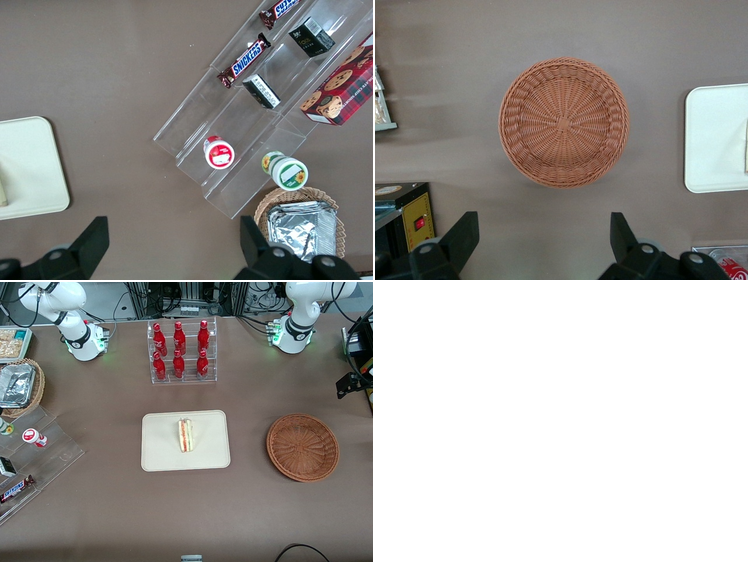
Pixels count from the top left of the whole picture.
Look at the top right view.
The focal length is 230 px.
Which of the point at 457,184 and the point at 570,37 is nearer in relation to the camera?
the point at 570,37

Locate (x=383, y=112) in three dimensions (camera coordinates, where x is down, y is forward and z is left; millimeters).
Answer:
(-73, 534, 427)

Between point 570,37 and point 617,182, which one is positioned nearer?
point 570,37

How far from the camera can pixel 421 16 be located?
20.65 inches

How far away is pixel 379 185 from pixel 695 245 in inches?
33.26

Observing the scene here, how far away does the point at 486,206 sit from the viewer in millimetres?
599

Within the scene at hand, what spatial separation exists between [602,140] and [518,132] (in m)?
0.204

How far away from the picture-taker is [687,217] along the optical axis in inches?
23.43

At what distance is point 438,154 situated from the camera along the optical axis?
1.895 feet

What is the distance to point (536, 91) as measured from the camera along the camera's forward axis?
0.535m

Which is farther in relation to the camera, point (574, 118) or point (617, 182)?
point (617, 182)

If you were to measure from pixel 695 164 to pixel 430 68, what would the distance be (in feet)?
2.283

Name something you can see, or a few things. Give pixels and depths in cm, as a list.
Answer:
- empty basket (562, 122): 54.7 cm
- tray (716, 140): 55.9 cm

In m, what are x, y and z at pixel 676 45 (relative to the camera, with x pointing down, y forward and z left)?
(-0.228, 0.526, -0.267)

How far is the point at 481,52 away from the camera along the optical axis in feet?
1.756

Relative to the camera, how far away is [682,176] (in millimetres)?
577

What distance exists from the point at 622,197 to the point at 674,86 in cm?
30.4

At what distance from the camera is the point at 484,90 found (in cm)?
54.9
